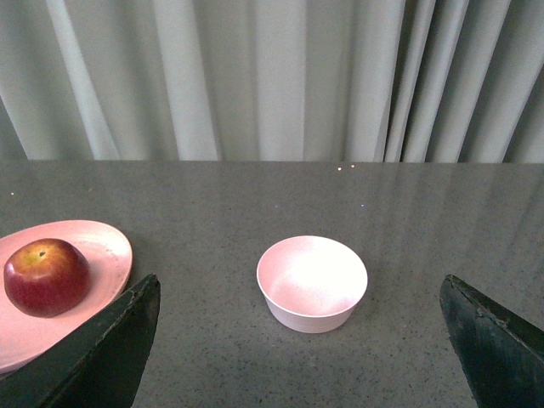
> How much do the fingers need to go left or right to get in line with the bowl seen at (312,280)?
Around 4.1 centimeters to the right.
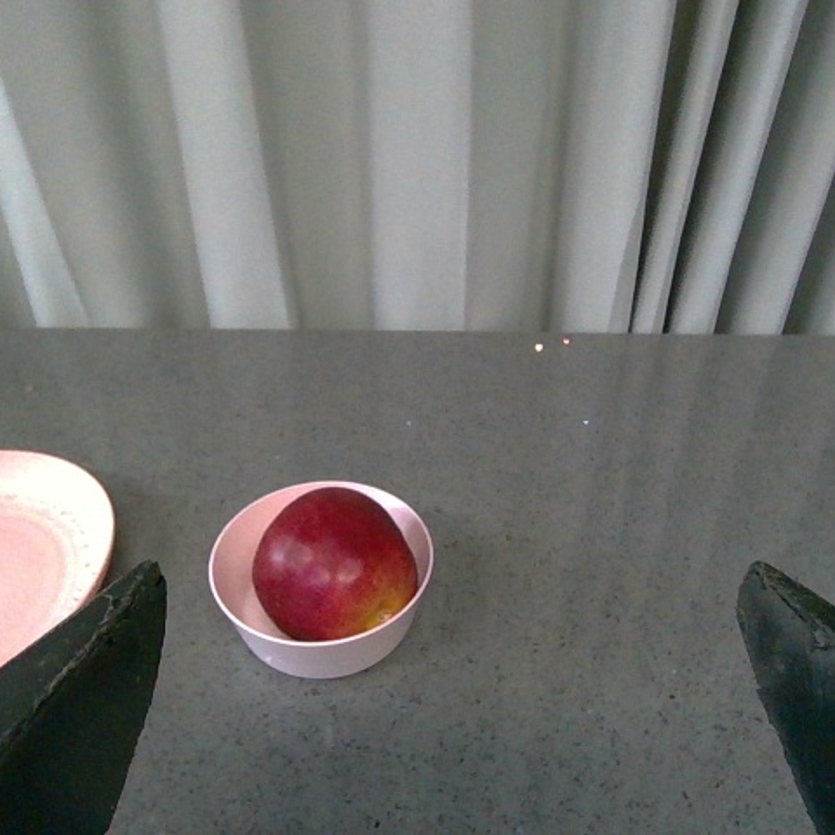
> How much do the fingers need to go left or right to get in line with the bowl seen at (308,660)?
Around 5.2 centimeters to the left.
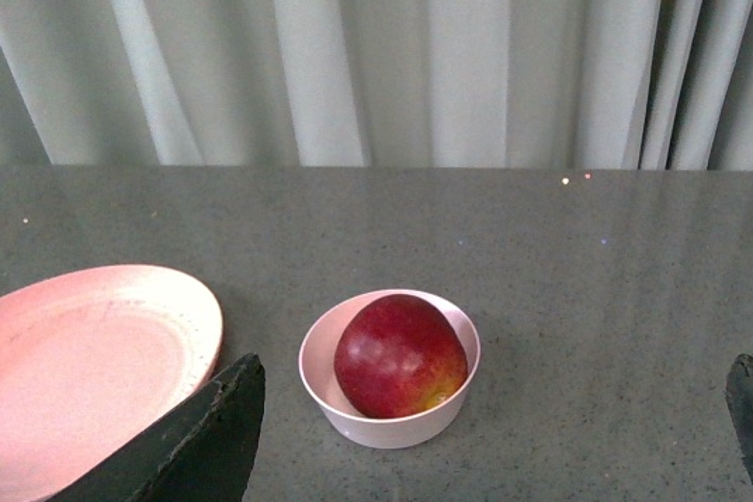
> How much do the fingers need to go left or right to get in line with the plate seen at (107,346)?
Around 28.2 centimeters to the left.
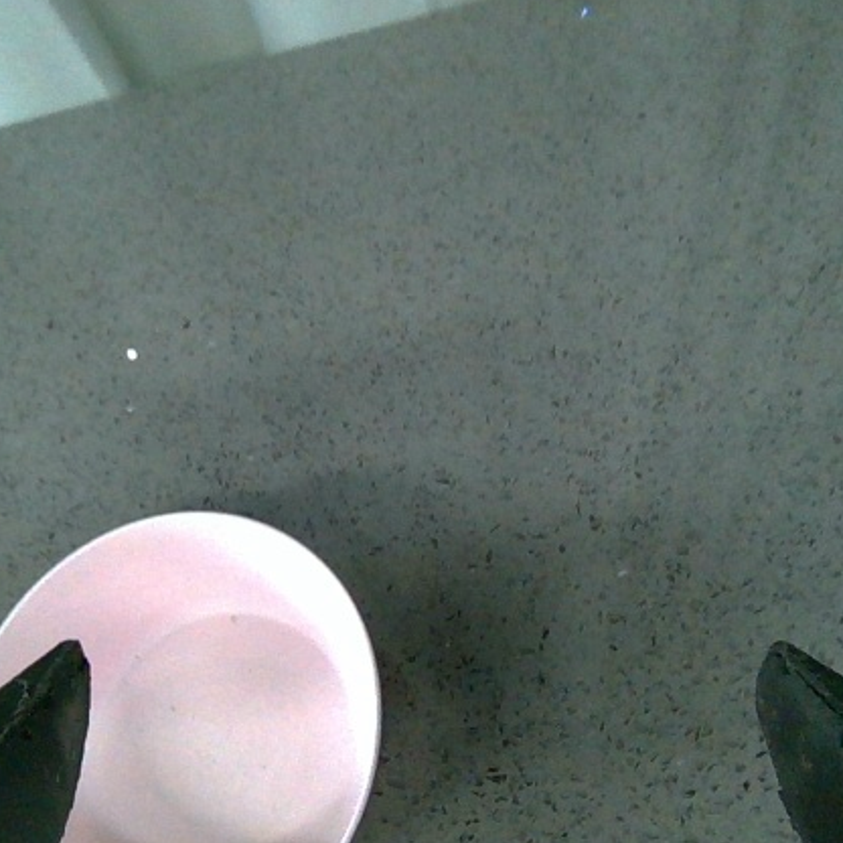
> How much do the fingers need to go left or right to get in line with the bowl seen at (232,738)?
Around 4.7 centimeters to the left.
